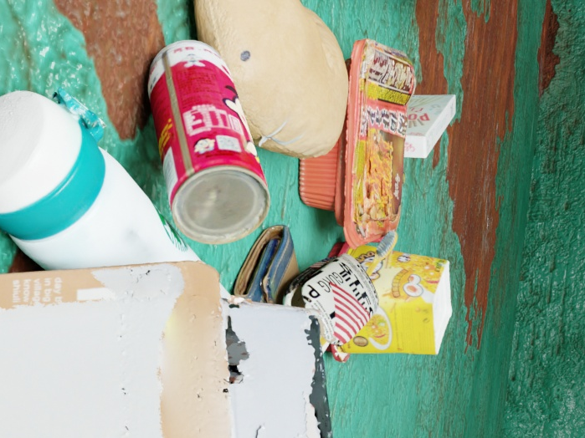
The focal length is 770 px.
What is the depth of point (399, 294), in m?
0.758
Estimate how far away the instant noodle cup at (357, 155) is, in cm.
74.9
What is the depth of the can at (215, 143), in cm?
44.6
